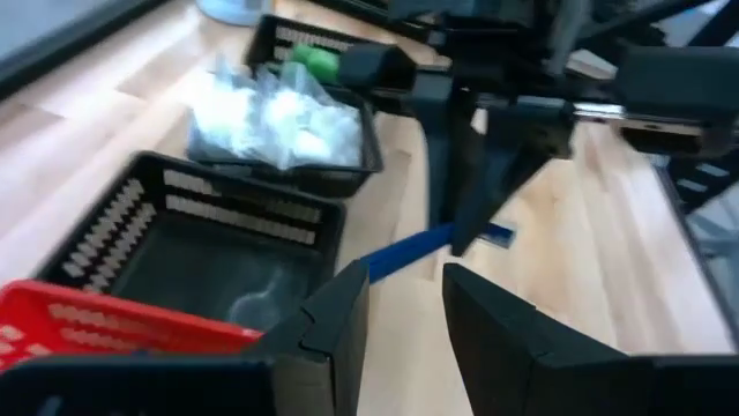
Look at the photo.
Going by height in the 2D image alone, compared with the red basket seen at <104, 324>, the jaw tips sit higher.
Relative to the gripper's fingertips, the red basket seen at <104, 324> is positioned 15.8 centimeters to the left, 7.2 centimeters down and 7.2 centimeters forward.
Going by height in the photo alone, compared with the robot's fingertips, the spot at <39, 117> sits higher.
